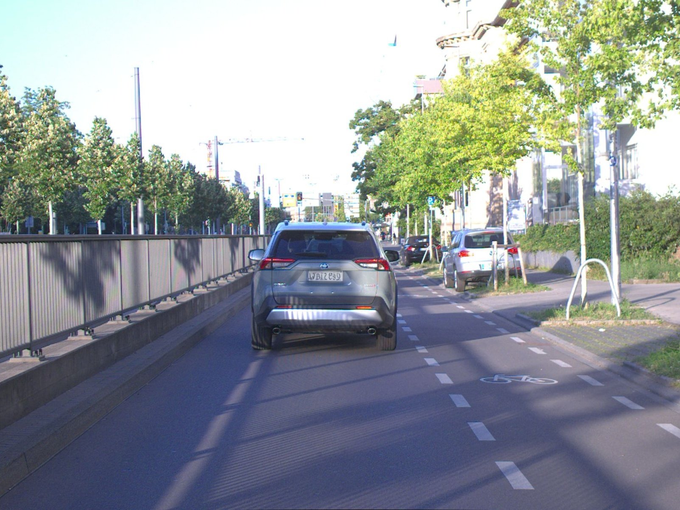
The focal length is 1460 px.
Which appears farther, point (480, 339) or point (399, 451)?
point (480, 339)

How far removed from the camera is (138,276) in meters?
17.2

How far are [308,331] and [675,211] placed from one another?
23.5m

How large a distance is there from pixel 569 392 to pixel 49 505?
6.97m

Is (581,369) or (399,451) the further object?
(581,369)

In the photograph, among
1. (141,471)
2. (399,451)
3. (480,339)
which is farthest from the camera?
(480,339)

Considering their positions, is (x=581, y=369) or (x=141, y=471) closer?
(x=141, y=471)

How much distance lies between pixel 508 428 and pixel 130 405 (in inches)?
131

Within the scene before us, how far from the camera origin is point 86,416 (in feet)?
35.5

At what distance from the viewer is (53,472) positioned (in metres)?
8.99

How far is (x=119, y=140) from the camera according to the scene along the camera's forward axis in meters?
60.1

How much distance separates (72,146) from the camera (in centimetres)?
4874

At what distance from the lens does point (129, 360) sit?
49.6 ft

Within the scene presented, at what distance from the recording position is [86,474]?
9.11 metres

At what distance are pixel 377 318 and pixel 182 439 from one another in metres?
6.92

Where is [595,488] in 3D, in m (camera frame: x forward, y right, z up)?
(8.79, 1.54, -1.40)

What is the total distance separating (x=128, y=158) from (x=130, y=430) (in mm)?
49548

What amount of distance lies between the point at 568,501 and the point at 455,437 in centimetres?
253

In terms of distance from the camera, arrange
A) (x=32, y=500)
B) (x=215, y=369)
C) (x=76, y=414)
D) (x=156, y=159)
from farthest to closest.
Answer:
(x=156, y=159)
(x=215, y=369)
(x=76, y=414)
(x=32, y=500)

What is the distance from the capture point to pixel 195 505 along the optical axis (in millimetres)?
8161

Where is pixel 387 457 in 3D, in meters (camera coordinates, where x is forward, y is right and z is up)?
(9.79, 0.32, -1.35)

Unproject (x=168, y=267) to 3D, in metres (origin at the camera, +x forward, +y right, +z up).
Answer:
(20.00, -2.35, -0.18)

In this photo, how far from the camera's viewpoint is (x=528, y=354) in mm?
18361
